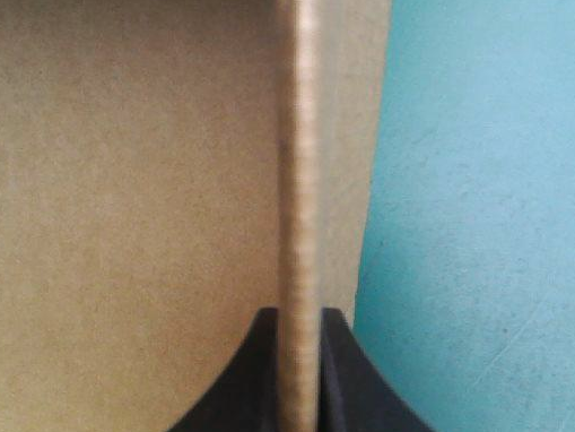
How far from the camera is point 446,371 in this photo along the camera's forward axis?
0.999ft

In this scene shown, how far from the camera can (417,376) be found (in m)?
0.307

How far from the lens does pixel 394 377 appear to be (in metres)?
0.310

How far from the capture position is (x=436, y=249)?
317mm

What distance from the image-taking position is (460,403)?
0.299 m

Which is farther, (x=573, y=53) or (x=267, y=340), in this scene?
(x=573, y=53)

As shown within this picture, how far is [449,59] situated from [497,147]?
0.204 ft

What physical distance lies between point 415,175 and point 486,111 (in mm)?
55

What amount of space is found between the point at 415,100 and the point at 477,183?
6.3 centimetres

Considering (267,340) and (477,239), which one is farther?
(477,239)

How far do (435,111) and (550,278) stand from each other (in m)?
0.114

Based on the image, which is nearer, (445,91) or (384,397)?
(384,397)

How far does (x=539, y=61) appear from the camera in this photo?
323mm

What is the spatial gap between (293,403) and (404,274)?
0.239m

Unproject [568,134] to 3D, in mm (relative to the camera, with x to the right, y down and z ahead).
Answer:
(157, -46, 311)

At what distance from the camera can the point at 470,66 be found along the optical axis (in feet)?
1.090

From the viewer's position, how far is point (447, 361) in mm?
305

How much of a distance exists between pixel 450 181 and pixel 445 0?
116 mm

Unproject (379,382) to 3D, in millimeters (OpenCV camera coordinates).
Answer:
(15, 27, 90)

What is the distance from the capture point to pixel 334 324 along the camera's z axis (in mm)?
110

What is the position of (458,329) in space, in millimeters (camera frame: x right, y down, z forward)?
(93, 62, 307)
